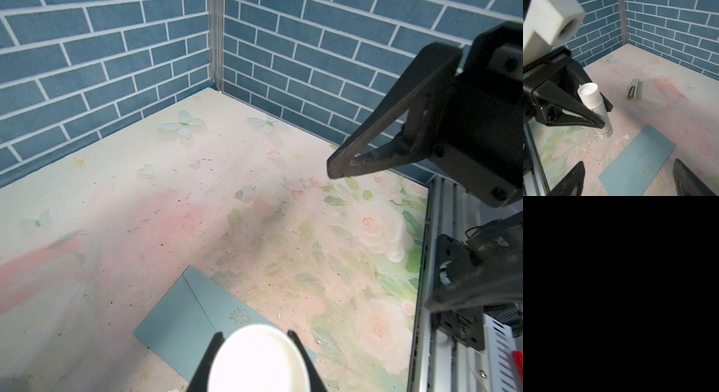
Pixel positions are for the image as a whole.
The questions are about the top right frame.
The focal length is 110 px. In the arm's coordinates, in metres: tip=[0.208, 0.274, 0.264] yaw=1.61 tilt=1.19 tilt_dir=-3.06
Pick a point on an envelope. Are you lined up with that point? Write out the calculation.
Envelope: pixel (644, 153)
Going straight down, the gripper lands at: (636, 193)
Error right in the picture ≈ 0.030 m
Error up in the picture ≈ 0.092 m
Picture right, in the arm's axes = (cos(yaw), sin(yaw)) = (cos(1.61), sin(1.61)) = (-0.039, 0.999)
Picture up, in the arm's axes = (-sin(yaw), cos(yaw)) = (-0.999, -0.039)
Move = error right × picture right + error up × picture up = 0.030 × (-0.039, 0.999) + 0.092 × (-0.999, -0.039) = (-0.093, 0.026) m
Target = tip + move = (0.208, 0.274) + (-0.093, 0.026) = (0.115, 0.300) m
Distance to move = √((-0.093)² + 0.026²) = 0.097 m
Lined up (within 0.02 m)? 0.097 ≥ 0.02, so no
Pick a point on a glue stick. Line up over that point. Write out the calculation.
Glue stick: pixel (592, 100)
Going straight down, the gripper lands at: (636, 193)
Error right in the picture ≈ -0.033 m
Error up in the picture ≈ 0.054 m
Picture right, in the arm's axes = (cos(yaw), sin(yaw)) = (cos(1.61), sin(1.61)) = (-0.039, 0.999)
Picture up, in the arm's axes = (-sin(yaw), cos(yaw)) = (-0.999, -0.039)
Move = error right × picture right + error up × picture up = -0.033 × (-0.039, 0.999) + 0.054 × (-0.999, -0.039) = (-0.053, -0.035) m
Target = tip + move = (0.208, 0.274) + (-0.053, -0.035) = (0.155, 0.239) m
Distance to move = √((-0.053)² + (-0.035)²) = 0.064 m
Lined up before moving (within 0.02 m)? 0.064 ≥ 0.02, so no
